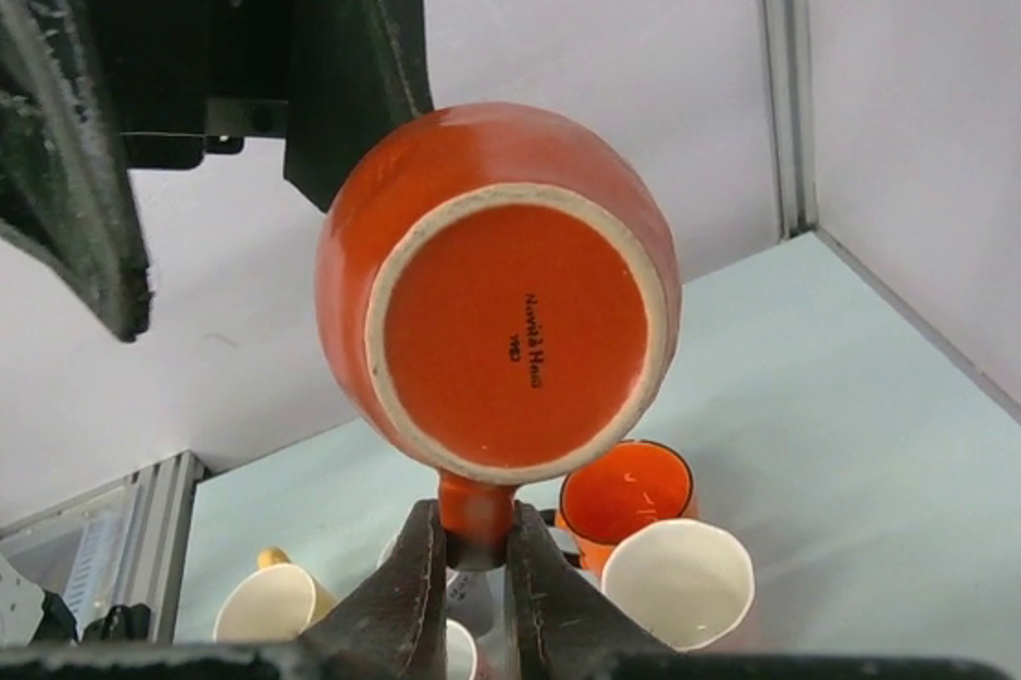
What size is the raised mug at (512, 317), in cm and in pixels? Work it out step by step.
Physical size ≈ 5.4 cm
Opposite edges: (395, 131), (599, 455)
Apparent size = sqrt((599 - 395)^2 + (455 - 131)^2) = 383 px
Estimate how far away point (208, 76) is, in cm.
16.4
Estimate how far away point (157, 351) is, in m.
0.752
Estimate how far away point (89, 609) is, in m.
0.721
